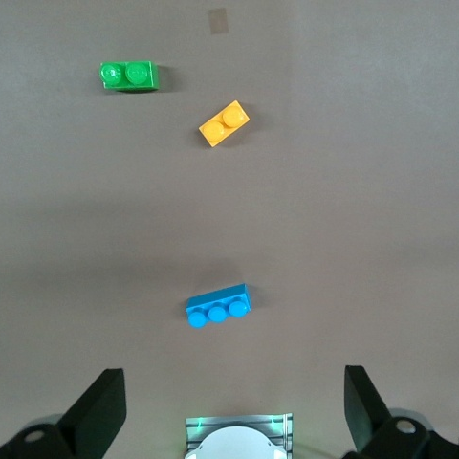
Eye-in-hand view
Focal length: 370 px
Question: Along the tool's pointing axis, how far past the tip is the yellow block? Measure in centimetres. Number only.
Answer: 32.7

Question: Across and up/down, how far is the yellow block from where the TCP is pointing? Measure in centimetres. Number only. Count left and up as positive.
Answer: (2.5, 18.3)

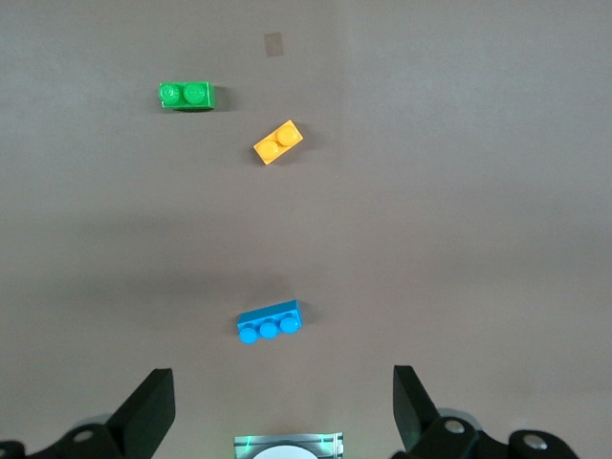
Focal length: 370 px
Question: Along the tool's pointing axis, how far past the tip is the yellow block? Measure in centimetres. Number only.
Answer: 33.8

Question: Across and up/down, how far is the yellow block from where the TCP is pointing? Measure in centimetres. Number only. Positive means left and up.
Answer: (2.1, 15.9)

